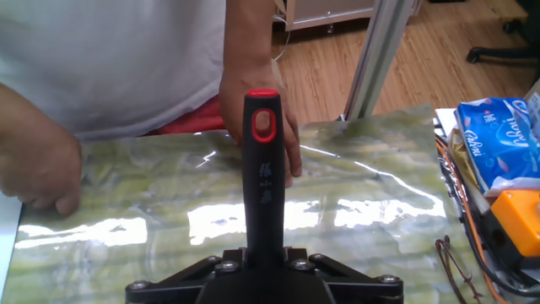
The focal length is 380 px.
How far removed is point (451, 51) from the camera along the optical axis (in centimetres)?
200.7

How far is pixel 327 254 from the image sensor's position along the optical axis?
0.49 metres

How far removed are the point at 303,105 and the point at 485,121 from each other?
4.300ft

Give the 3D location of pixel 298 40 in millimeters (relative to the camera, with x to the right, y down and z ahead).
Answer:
(141, -590, 2096)

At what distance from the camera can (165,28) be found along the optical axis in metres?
0.50

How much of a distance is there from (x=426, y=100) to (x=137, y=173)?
1.57 meters

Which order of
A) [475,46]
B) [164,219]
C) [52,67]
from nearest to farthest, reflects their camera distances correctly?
1. [52,67]
2. [164,219]
3. [475,46]

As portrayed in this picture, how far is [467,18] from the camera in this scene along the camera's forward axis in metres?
2.19

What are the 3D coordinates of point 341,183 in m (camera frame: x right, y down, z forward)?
(0.099, 0.050, 0.548)

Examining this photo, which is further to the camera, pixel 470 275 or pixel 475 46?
pixel 475 46

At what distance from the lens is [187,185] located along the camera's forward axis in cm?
54.1

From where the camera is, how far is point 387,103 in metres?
1.79

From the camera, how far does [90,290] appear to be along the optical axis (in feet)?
1.50

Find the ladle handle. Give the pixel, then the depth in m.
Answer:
[263,181], 0.141 m

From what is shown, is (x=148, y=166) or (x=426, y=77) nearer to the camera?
(x=148, y=166)

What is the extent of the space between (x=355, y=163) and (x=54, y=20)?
16.66 inches

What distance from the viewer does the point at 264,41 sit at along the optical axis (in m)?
0.46

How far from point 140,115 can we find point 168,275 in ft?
0.78
